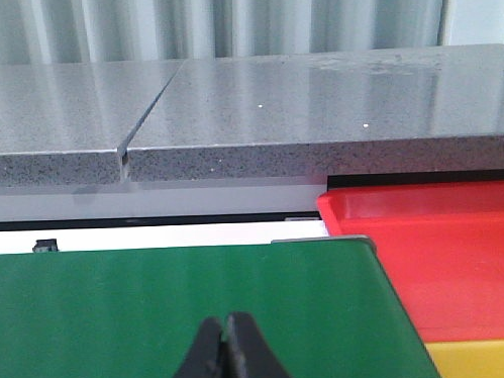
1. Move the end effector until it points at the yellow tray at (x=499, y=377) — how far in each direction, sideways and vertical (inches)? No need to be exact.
7 in to the right and 6 in down to line up with the yellow tray.
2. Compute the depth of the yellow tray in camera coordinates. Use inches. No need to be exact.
13 in.
